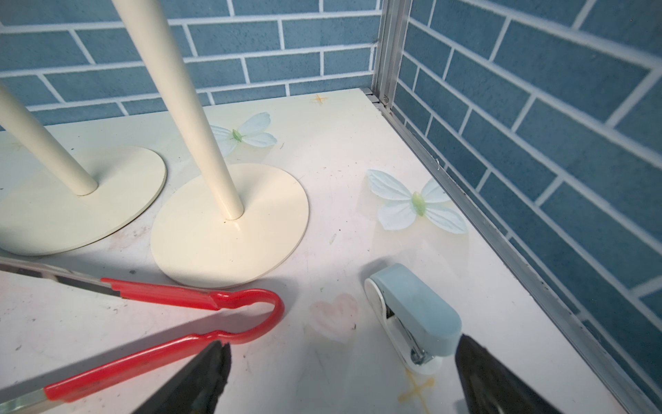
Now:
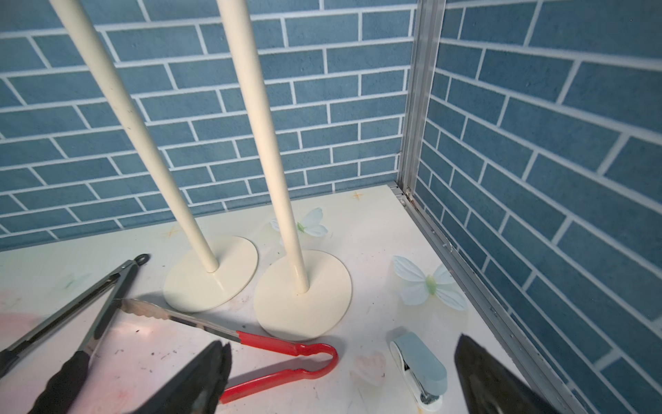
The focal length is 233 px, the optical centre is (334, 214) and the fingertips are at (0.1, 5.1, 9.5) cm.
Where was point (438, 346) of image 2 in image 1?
[430, 281]
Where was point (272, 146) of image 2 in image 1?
out of view
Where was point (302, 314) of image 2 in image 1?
[229, 250]
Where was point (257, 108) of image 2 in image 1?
out of view
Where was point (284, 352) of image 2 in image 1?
[197, 307]
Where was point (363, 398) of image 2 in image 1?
[323, 363]
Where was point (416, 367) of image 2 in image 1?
[408, 315]
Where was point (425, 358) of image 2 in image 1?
[422, 298]
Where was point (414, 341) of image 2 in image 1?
[401, 275]
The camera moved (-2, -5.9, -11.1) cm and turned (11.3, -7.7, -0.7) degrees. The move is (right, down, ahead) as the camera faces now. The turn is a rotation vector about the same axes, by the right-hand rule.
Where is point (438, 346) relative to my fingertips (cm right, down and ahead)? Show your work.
In image 1: (430, 281)
Lens distortion: small
Without the rotation = (430, 281) rotated by (-11.3, 7.7, 0.7) degrees = (478, 343)
Disparity in x = 478 - 438 = 40 px
Pixels from centre = 478 - 334 = 144 px
Depth = (focal length * move right - pixels from centre * move ahead) / disparity = (233 * (-2) - 144 * (-11.1)) / 40 = (-466 - (-1598.4)) / 40 = 1132.4 / 40 = 28.3 cm
Right of the camera ≈ 12.5 cm
Down from the camera ≈ 15.0 cm
Offset = (right, down, depth) - fingertips = (12.5, 15.0, 28.3) - (0.1, 5.1, 9.5) = (12.4, 9.9, 18.8) cm
Would the fingertips close on that exact spot? no
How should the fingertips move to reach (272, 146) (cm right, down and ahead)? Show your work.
In image 1: out of view, so can't triangulate
Depth ≈ 20.4 cm
Right of the camera ≈ -5.5 cm
Down from the camera ≈ -5.6 cm
Offset = (right, down, depth) - fingertips = (-5.5, -5.6, 20.4) - (0.1, 5.1, 9.5) = (-5.6, -10.7, 10.9) cm
Would the fingertips close on that exact spot? no
